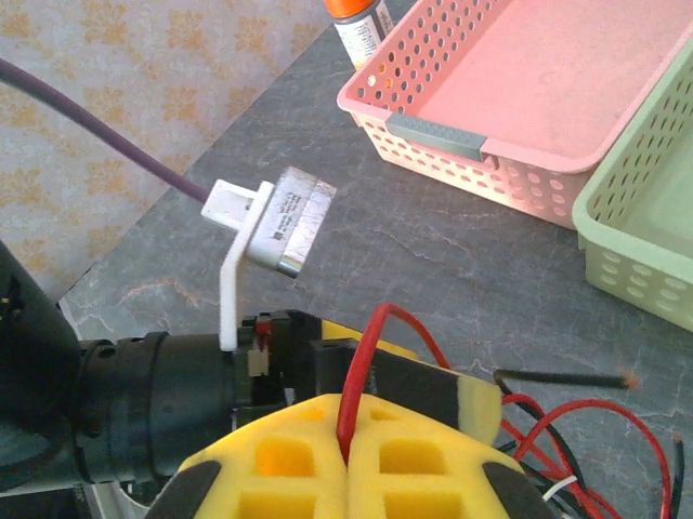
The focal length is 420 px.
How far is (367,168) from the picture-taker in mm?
411

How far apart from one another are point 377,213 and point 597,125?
186 mm

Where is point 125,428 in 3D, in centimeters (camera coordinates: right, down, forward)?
(-8.0, 6.1, 14.9)

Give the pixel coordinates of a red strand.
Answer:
(363, 368)

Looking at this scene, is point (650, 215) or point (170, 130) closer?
point (650, 215)

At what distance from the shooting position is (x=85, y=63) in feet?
1.609

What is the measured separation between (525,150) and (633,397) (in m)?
0.151

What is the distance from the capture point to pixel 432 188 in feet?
1.198

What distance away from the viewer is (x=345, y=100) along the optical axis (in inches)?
13.31

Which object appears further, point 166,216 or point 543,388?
point 166,216

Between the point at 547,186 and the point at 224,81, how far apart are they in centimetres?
50.3

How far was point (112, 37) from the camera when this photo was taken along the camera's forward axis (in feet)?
1.628

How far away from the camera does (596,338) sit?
0.255 metres

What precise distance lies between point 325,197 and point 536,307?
0.592 ft

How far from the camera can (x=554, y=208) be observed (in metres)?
0.280

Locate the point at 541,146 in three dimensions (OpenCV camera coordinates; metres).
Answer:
(0.152, -0.087, 0.336)

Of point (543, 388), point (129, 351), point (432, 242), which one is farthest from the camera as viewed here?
point (432, 242)

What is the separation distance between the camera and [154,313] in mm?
434
